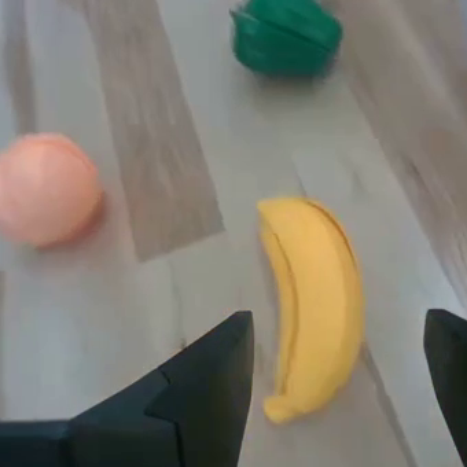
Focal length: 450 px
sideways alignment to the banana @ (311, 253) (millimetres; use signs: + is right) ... -6
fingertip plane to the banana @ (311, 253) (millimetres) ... 70
